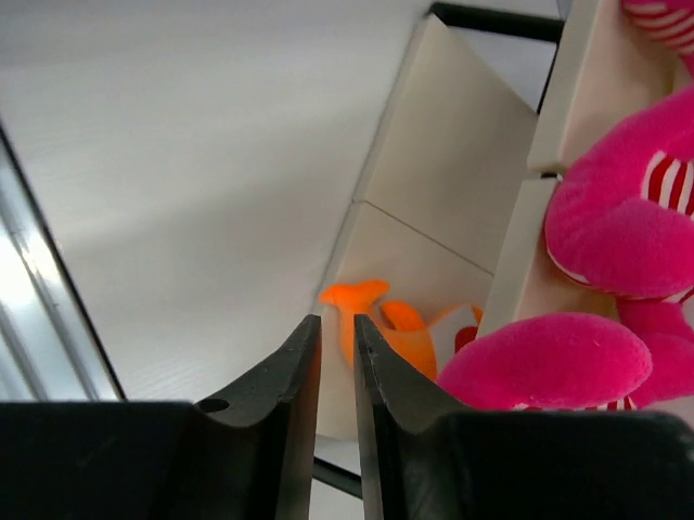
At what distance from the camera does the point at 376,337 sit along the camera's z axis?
115 mm

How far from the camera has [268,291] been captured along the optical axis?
0.402m

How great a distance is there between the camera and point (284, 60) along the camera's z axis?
1.328 feet

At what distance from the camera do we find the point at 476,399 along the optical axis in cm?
17.2

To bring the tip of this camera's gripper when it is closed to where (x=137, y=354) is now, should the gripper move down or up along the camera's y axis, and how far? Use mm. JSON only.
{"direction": "down", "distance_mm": 55}

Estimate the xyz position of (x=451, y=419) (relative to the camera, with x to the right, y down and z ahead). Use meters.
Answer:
(0.008, 0.012, 0.033)

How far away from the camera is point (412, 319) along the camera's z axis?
42.8 cm

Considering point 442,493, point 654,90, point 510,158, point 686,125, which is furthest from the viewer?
point 510,158

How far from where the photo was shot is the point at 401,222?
0.454 m

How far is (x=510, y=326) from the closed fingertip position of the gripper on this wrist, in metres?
0.073

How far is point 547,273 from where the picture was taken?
0.239 metres

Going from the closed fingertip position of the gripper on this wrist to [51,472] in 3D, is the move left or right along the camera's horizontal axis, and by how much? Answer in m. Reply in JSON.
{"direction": "left", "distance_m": 0.018}

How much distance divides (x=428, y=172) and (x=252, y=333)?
0.837ft

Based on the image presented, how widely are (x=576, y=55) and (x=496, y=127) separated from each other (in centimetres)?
26.5

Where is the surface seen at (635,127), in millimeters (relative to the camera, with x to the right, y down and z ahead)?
(145, -68, 211)

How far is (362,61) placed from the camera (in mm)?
449

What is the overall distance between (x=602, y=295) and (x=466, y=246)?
25.5cm

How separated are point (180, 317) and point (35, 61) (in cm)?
22.0

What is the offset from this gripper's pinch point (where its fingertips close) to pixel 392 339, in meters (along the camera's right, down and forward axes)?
(0.047, 0.053, 0.261)

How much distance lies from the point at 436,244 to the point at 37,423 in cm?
46.4

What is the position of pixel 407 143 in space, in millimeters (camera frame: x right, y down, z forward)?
(65, -129, 456)

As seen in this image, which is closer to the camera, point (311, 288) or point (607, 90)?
point (607, 90)

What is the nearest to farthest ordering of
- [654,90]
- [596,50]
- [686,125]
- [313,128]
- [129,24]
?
[686,125] < [596,50] < [654,90] < [129,24] < [313,128]

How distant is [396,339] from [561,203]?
224 mm

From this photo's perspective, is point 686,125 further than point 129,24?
No

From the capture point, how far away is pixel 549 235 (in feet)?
0.742
